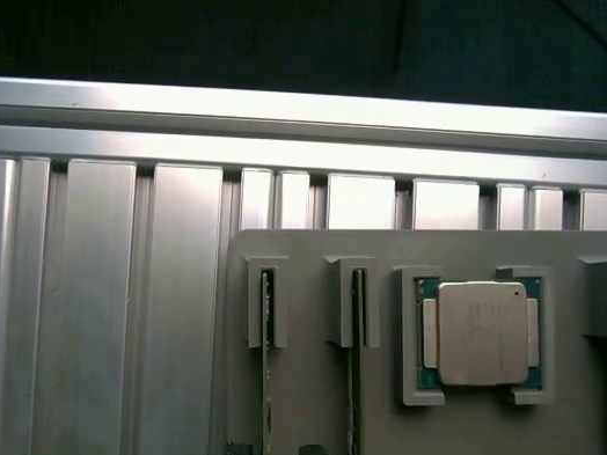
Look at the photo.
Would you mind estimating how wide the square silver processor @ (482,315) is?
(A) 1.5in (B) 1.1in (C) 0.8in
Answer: A
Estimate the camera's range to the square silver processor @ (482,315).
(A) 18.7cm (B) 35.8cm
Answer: A
